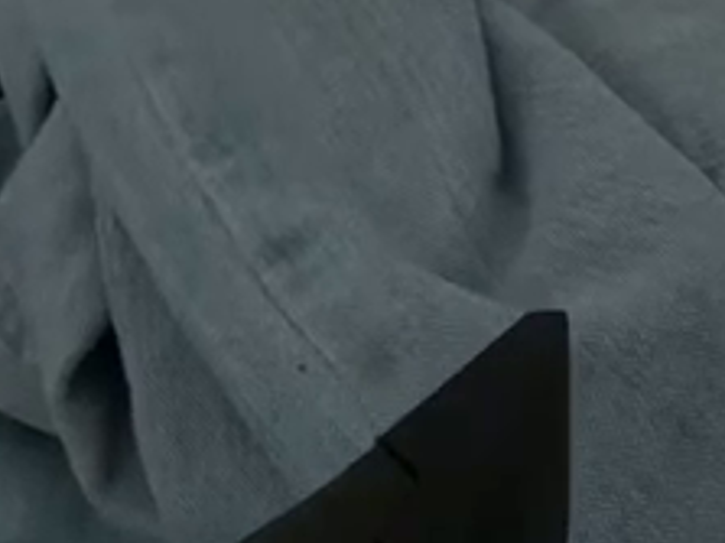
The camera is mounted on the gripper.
### Camera distance of the point at (651, 271) (centimetres)? Use a full sentence.
Relative to the camera, the point at (651, 271) sits at a depth of 16.0 centimeters.

### Give the depth of the point at (290, 11) relative to the camera. (Unit: centimetres) Use a full sentence.
The picture puts the point at (290, 11) at a depth of 20.7 centimeters.

### The point at (180, 167) from the point at (583, 151), distance (centimetres)? Use a full sentence.
Measured point to point, the point at (180, 167) and the point at (583, 151) are 7.7 centimeters apart.

### Could you tell me how far apart the point at (63, 525) and the point at (651, 271) really are (centimetres)? Use a full sentence.
In the real scene, the point at (63, 525) and the point at (651, 271) are separated by 12.6 centimeters, point to point.

### Along the viewing direction, how far away is the point at (583, 151) (centimetres)? Use a full sentence.
The point at (583, 151) lies at roughly 17.8 centimeters from the camera.

### Camera distance of the point at (261, 417) (centimetres)? Use a full sentence.
The depth at the point at (261, 417) is 17.6 centimeters.

